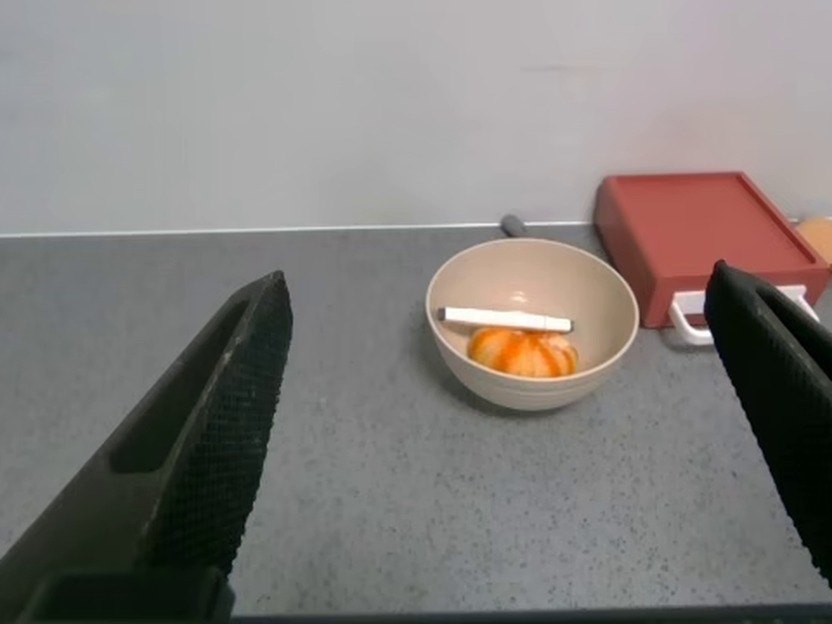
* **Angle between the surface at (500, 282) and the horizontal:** 68°
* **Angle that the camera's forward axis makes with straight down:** 47°
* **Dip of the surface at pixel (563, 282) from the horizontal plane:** 71°
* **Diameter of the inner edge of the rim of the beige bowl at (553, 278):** 188mm
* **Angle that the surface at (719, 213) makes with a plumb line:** 90°
